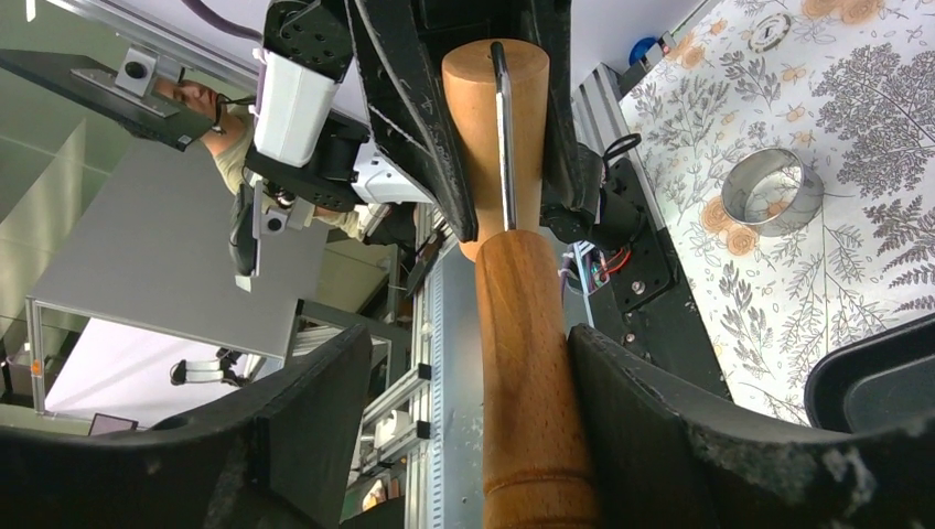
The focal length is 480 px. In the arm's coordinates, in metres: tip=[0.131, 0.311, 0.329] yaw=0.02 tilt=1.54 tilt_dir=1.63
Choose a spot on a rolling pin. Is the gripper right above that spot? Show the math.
Rolling pin: pixel (540, 495)
Where the gripper would land: (907, 472)
Offset right in the picture ≈ 0.023 m, ignoring height (the point only appears left of the landing spot because of the viewpoint)
Offset up in the picture ≈ -0.051 m
Picture right, in the arm's axes = (cos(yaw), sin(yaw)) = (cos(0.02), sin(0.02)) = (1.000, 0.020)
Picture up, in the arm's axes = (-sin(yaw), cos(yaw)) = (-0.020, 1.000)
Move = offset right × picture right + offset up × picture up = 0.023 × (1.000, 0.020) + (-0.051) × (-0.020, 1.000) = (0.024, -0.051) m
Target = tip + move = (0.131, 0.311) + (0.024, -0.051) = (0.155, 0.260) m
Distance to move = √(0.024² + (-0.051)²) = 0.056 m
Lined up (within 0.02 m)? 0.056 ≥ 0.02, so no
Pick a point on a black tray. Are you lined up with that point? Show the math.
Black tray: pixel (871, 380)
Where the gripper would land: (907, 472)
Offset right in the picture ≈ 0.008 m, ignoring height (the point only appears left of the landing spot because of the viewpoint)
Offset up in the picture ≈ 0.057 m
Picture right, in the arm's axes = (cos(yaw), sin(yaw)) = (cos(0.02), sin(0.02)) = (1.000, 0.020)
Picture up, in the arm's axes = (-sin(yaw), cos(yaw)) = (-0.020, 1.000)
Move = offset right × picture right + offset up × picture up = 0.008 × (1.000, 0.020) + 0.057 × (-0.020, 1.000) = (0.007, 0.057) m
Target = tip + move = (0.131, 0.311) + (0.007, 0.057) = (0.138, 0.368) m
Distance to move = √(0.007² + 0.057²) = 0.057 m
Lined up (within 0.02 m)? 0.057 ≥ 0.02, so no
